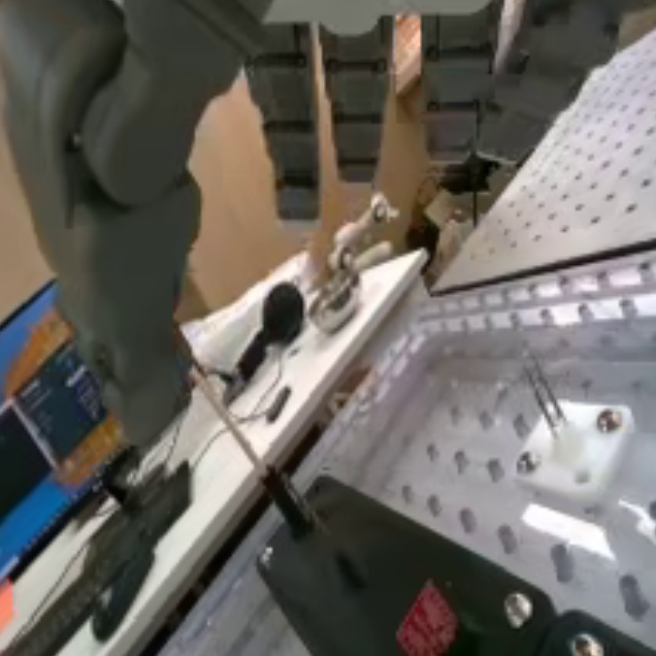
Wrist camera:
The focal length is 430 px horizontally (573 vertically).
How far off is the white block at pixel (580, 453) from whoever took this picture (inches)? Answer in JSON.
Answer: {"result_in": 7.1}
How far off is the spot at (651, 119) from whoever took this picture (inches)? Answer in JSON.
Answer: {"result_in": 14.3}
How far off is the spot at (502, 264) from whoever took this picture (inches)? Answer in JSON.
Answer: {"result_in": 14.6}
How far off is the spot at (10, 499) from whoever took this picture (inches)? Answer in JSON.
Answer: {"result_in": 33.2}
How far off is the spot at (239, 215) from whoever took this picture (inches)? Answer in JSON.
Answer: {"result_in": 103.0}
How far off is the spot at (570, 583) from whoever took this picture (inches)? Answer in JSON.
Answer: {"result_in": 6.1}
